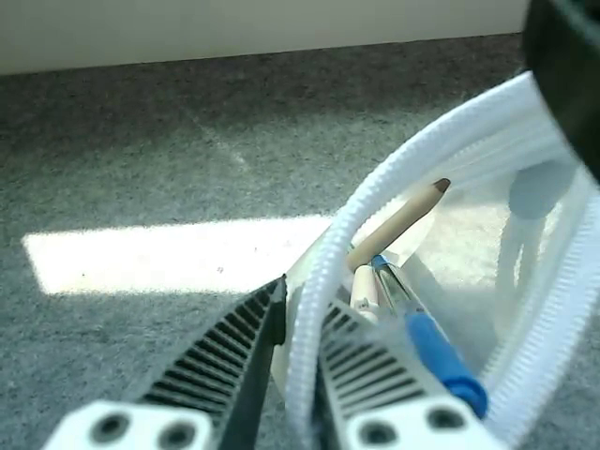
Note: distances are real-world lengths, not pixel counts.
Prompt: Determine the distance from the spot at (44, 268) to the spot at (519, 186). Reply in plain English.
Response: About 13.2 inches, straight-line.

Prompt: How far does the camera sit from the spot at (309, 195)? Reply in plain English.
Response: Looks like 12.3 inches.

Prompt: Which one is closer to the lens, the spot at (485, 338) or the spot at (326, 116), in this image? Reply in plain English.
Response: That's the spot at (485, 338).

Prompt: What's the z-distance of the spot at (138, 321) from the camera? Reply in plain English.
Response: I'd say 10.7 inches.

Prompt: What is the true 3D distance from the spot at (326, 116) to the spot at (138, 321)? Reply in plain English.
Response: Roughly 8.3 inches.

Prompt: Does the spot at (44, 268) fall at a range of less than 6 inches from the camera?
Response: no

